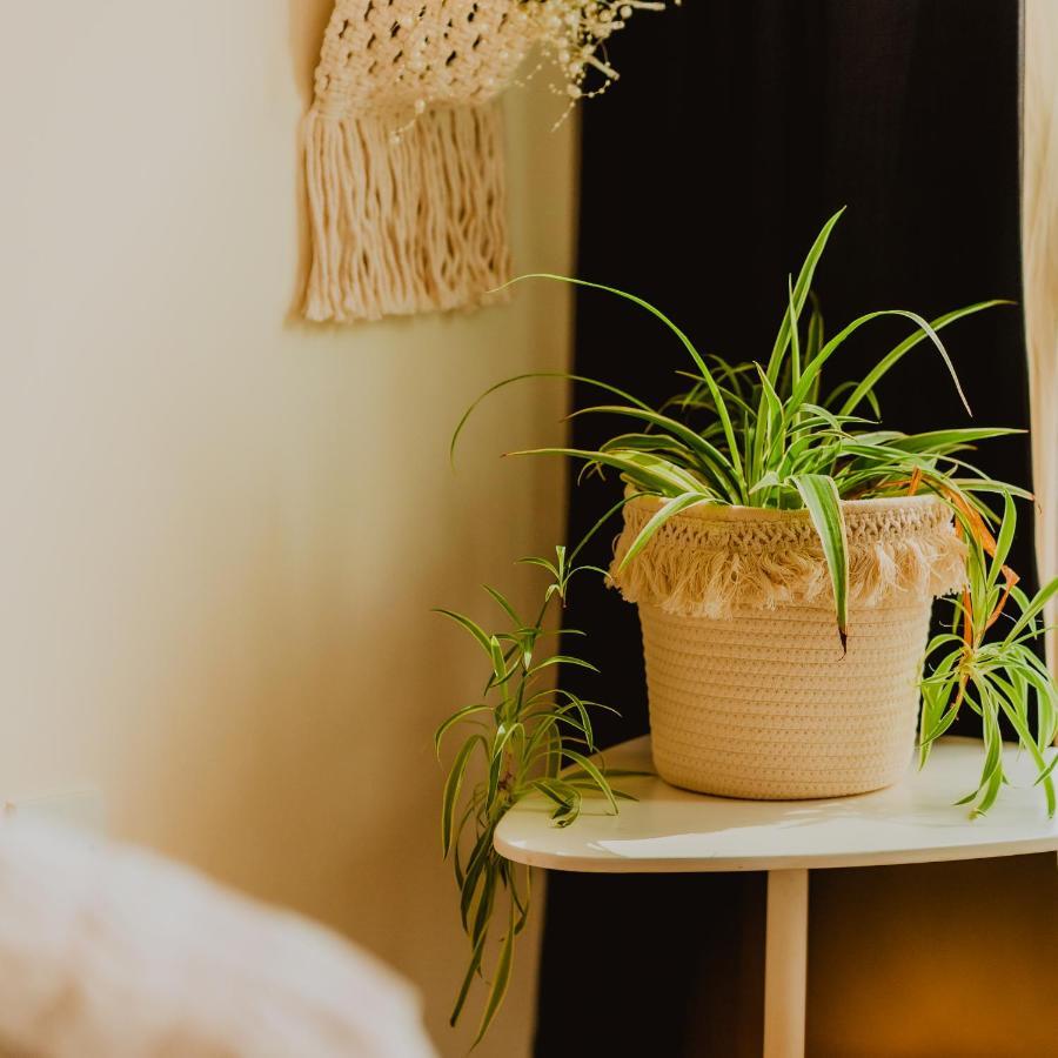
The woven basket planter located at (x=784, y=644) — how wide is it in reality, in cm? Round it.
21 cm.
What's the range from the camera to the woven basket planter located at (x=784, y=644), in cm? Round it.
121 cm.
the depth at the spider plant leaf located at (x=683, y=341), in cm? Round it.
122 cm.
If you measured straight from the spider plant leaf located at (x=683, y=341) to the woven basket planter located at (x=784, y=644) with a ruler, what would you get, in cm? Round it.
20 cm.
